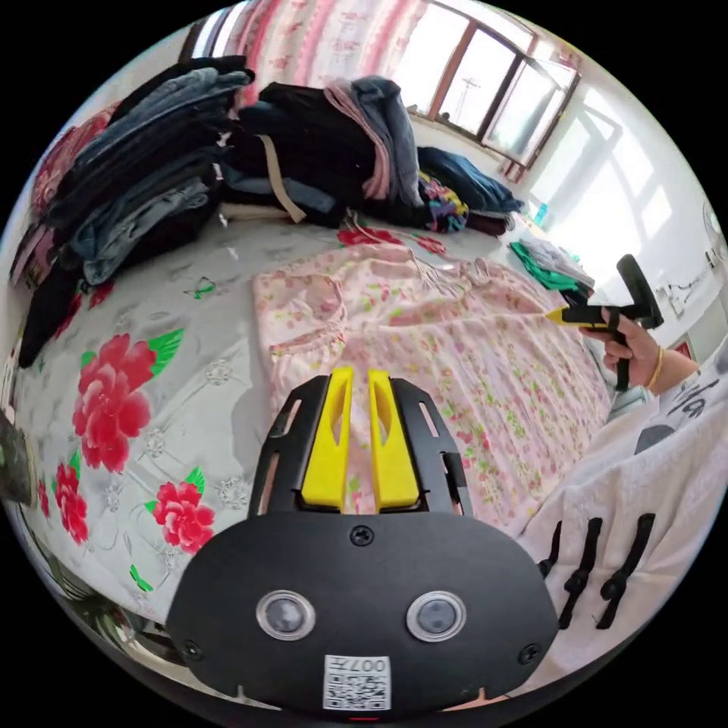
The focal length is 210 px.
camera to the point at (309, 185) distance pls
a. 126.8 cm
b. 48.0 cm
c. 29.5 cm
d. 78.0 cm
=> c. 29.5 cm
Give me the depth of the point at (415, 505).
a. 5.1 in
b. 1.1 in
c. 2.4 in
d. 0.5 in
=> c. 2.4 in
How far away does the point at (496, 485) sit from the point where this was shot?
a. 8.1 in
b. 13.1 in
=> a. 8.1 in
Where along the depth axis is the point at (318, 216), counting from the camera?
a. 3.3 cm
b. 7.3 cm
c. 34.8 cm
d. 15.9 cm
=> c. 34.8 cm
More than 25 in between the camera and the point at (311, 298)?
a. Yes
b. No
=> b. No
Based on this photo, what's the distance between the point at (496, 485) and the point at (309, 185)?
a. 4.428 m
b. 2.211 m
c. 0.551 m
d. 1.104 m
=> c. 0.551 m
